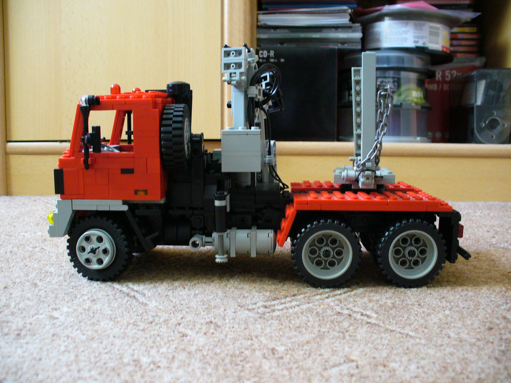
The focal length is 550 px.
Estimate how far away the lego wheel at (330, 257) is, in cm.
34.2
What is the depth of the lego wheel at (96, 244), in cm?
35.3
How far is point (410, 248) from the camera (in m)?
0.333
